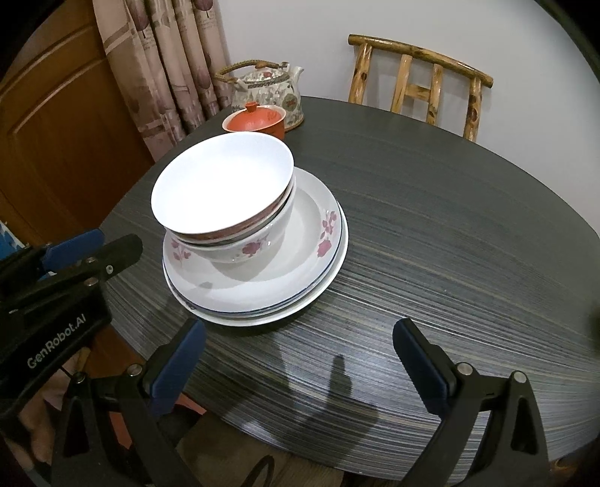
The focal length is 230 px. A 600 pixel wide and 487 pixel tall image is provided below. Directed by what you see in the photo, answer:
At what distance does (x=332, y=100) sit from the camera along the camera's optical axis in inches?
18.35

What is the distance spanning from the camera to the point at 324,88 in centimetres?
62.7

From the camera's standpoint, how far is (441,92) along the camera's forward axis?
1.503 ft

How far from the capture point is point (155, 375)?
6.1cm

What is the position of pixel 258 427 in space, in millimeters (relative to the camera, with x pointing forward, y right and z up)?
(148, -34, -143)

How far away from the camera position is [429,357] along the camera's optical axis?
0.07 m

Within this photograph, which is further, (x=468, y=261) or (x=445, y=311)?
(x=468, y=261)

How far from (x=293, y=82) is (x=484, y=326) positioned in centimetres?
48.1

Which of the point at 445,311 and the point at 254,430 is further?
the point at 445,311

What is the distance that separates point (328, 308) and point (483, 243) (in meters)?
0.23

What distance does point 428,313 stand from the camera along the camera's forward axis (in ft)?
0.64

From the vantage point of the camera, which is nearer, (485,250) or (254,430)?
(254,430)

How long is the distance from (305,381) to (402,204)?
232 mm

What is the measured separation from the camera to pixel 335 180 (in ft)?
0.97

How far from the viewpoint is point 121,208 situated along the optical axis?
0.988 feet

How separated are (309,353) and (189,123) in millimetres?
863

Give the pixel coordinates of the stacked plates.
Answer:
[300,285]

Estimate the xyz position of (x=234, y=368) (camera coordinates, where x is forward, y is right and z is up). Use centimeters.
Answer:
(17.7, -5.7, -9.9)
